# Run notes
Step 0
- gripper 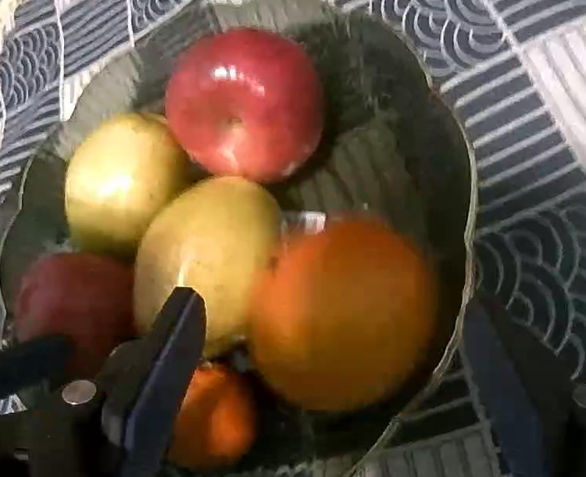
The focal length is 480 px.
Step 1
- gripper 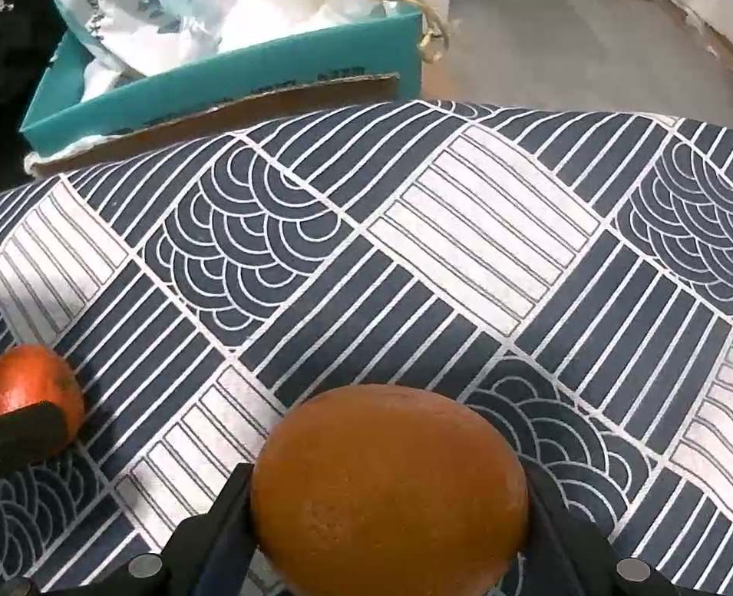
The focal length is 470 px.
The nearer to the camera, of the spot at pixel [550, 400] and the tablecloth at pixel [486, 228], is the spot at pixel [550, 400].
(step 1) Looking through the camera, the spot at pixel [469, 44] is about 97.4 cm away.
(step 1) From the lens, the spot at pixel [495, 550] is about 8.3 cm away.
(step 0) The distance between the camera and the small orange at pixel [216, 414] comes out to 17.4 cm.
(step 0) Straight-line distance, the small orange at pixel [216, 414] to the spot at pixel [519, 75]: 19.0 cm.
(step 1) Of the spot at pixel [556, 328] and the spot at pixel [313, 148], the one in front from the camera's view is the spot at pixel [556, 328].
